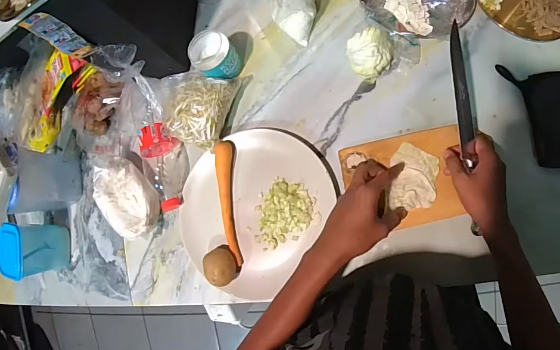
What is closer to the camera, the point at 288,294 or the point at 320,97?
the point at 288,294

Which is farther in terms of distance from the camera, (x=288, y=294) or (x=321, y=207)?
(x=321, y=207)

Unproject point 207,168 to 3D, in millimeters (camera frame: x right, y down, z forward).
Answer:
(-115, -13, 574)

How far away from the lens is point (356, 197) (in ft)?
1.471

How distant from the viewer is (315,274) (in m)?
0.424

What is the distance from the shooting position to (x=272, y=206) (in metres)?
0.553

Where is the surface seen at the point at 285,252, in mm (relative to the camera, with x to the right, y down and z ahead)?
(7, 116, 550)

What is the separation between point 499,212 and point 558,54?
0.358 meters

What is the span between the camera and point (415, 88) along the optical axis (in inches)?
20.98

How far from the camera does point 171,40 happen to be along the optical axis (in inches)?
25.88

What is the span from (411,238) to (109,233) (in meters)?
0.553

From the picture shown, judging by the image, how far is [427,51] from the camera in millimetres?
534

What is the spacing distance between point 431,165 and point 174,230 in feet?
1.414

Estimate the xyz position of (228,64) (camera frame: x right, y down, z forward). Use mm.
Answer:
(-90, -174, 563)

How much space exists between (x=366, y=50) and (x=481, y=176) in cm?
24.9

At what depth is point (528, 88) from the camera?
1.574 ft

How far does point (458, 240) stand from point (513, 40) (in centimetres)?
36.3

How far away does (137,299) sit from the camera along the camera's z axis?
2.040 ft

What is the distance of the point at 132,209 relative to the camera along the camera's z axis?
57.5 centimetres

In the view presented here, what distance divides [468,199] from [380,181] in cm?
11.5
